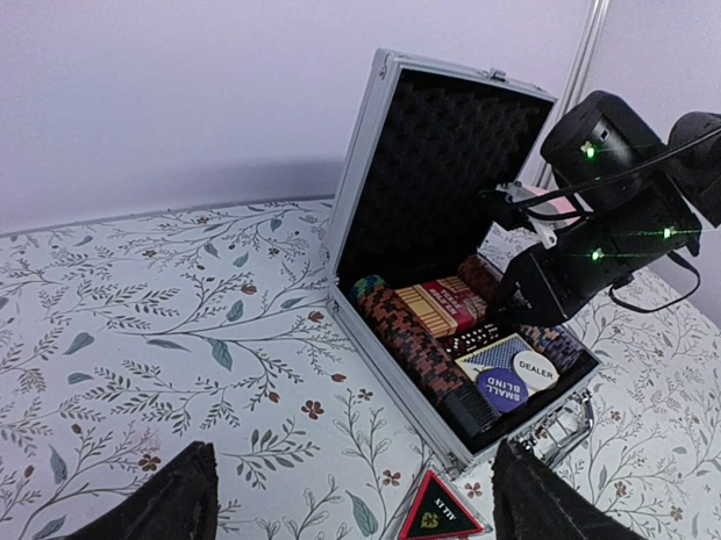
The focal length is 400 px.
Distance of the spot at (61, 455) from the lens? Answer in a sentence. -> Along the camera's viewing axis, the spot at (61, 455) is 19.8 cm out.
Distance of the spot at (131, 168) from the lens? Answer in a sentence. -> Along the camera's viewing axis, the spot at (131, 168) is 44.3 cm out.
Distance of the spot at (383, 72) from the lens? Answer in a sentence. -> Along the camera's viewing axis, the spot at (383, 72) is 24.8 cm out.
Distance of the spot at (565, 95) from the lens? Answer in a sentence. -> Along the camera's viewing axis, the spot at (565, 95) is 76.8 cm out.
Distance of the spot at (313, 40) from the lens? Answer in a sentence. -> Along the camera's viewing axis, the spot at (313, 40) is 46.1 cm out.
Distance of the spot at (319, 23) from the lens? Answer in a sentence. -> Along the camera's viewing axis, the spot at (319, 23) is 44.9 cm out.
